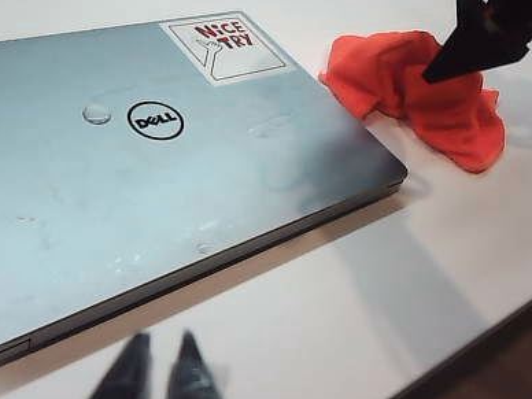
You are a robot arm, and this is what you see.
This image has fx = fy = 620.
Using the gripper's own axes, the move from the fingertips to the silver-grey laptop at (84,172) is 8.1 centimetres to the left, 14.3 centimetres down and 25.5 centimetres forward.
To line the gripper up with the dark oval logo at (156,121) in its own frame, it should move 4.3 centimetres to the left and 14.3 centimetres down.
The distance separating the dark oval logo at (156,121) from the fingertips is 35.0 centimetres.
